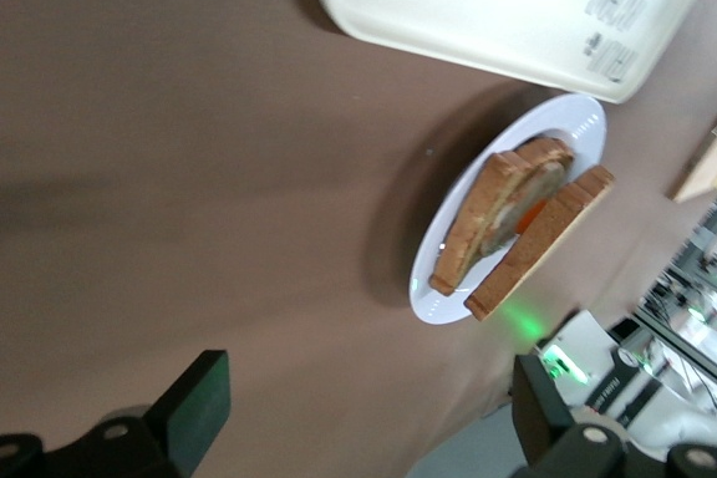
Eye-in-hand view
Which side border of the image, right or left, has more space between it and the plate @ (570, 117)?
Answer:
Left.
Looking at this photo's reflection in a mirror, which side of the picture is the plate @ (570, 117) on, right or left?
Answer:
Left.
